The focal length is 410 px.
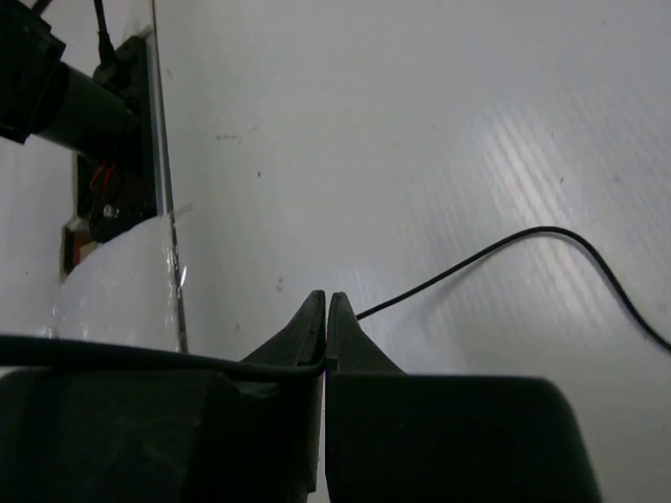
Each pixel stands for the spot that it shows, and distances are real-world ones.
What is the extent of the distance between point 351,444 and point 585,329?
169 millimetres

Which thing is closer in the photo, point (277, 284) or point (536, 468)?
point (536, 468)

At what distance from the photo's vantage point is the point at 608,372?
0.522 ft

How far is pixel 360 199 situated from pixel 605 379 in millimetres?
143

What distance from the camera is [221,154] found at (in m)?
0.30

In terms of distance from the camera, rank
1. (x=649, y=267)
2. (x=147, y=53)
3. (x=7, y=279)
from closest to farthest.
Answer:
(x=649, y=267), (x=147, y=53), (x=7, y=279)

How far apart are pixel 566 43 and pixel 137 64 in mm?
355

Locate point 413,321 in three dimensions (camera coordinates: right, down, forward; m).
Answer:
(0.034, 0.036, 0.202)

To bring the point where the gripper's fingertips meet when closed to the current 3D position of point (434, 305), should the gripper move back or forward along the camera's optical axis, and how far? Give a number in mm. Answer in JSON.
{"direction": "forward", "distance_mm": 50}

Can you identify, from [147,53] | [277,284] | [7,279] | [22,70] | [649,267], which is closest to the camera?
[649,267]

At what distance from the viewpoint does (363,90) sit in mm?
251

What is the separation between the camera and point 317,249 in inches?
9.48

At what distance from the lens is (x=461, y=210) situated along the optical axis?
8.00 inches

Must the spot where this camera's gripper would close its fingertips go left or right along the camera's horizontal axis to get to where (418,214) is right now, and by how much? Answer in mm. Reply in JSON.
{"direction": "right", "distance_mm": 44}

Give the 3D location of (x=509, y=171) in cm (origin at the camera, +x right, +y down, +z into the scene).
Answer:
(7.9, -3.7, 19.6)

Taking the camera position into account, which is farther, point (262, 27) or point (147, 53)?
point (147, 53)

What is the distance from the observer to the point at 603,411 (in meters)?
0.16

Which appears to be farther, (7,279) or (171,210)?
(7,279)

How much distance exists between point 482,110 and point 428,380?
205 millimetres

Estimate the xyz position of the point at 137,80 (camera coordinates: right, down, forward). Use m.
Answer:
(-0.187, -0.152, 0.369)

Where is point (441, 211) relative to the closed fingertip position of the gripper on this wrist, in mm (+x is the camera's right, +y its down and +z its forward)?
(55, -38, 60)

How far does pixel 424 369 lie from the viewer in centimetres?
19.5

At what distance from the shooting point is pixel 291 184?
26.2 cm

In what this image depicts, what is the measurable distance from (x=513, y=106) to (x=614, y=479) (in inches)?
6.51

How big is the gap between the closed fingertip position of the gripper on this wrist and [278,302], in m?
0.10

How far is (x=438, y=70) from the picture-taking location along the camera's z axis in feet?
0.75
